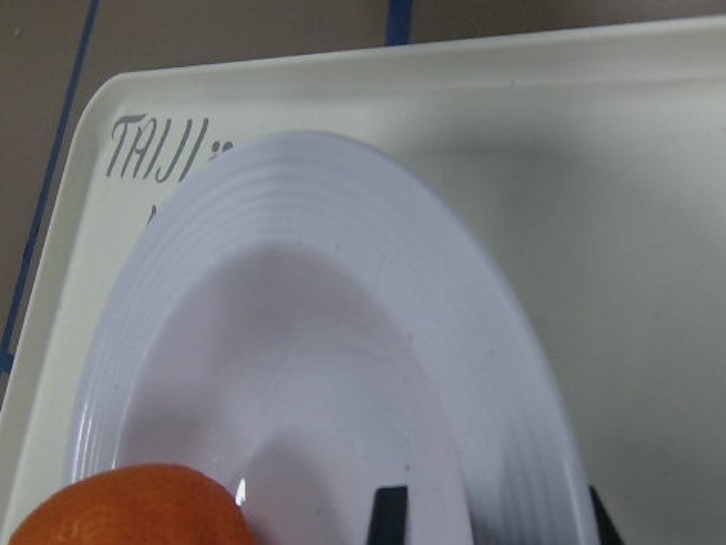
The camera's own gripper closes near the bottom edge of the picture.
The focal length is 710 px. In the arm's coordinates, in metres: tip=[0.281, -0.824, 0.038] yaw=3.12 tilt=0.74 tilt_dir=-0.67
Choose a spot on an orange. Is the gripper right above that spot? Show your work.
Orange: at (132, 544)
Spot straight below the gripper: (484, 533)
Offset right in the picture ≈ -0.058 m
Offset up in the picture ≈ 0.000 m
Picture right, in the arm's axes = (cos(yaw), sin(yaw)) = (cos(3.12), sin(3.12)) = (-1.000, 0.022)
Picture up, in the arm's axes = (-sin(yaw), cos(yaw)) = (-0.022, -1.000)
Move = offset right × picture right + offset up × picture up = -0.058 × (-1.000, 0.022) + 0.000 × (-0.022, -1.000) = (0.058, -0.001) m
Goal = tip + move = (0.281, -0.824) + (0.058, -0.001) = (0.339, -0.825) m
Distance to move = √(0.058² + (-0.001)²) = 0.058 m
Lined up (within 0.02 m)? 0.058 ≥ 0.02, so no
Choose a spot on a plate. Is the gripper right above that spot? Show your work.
Plate: at (313, 342)
Spot straight below the gripper: (484, 533)
Offset right in the picture ≈ -0.035 m
Offset up in the picture ≈ 0.045 m
Picture right, in the arm's axes = (cos(yaw), sin(yaw)) = (cos(3.12), sin(3.12)) = (-1.000, 0.022)
Picture up, in the arm's axes = (-sin(yaw), cos(yaw)) = (-0.022, -1.000)
Move = offset right × picture right + offset up × picture up = -0.035 × (-1.000, 0.022) + 0.045 × (-0.022, -1.000) = (0.034, -0.046) m
Goal = tip + move = (0.281, -0.824) + (0.034, -0.046) = (0.315, -0.870) m
Distance to move = √(0.034² + (-0.046)²) = 0.057 m
Lined up (within 0.02 m)? 0.057 ≥ 0.02, so no
